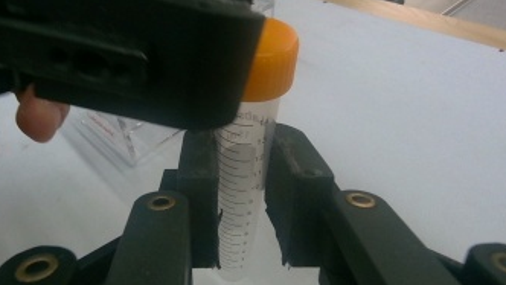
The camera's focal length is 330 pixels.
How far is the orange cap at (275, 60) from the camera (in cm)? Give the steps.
Actual size ≈ 1.6 cm
Endpoints: (264, 99), (286, 24)
Apparent size = √((286 - 264)² + (99 - 24)²) = 78 px
Distance from the camera = focal length × actual size / apparent size = 330 × 1.6 / 78 = 6.8 cm
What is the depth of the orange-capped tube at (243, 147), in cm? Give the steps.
Actual size ≈ 1.3 cm
Endpoints: (217, 141), (268, 153)
Apparent size = √((268 - 217)² + (153 - 141)²) = 52 px
Distance from the camera = focal length × actual size / apparent size = 330 × 1.3 / 52 = 8.2 cm
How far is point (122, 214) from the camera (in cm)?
21.2
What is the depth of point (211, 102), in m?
0.062
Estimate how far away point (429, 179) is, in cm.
21.8
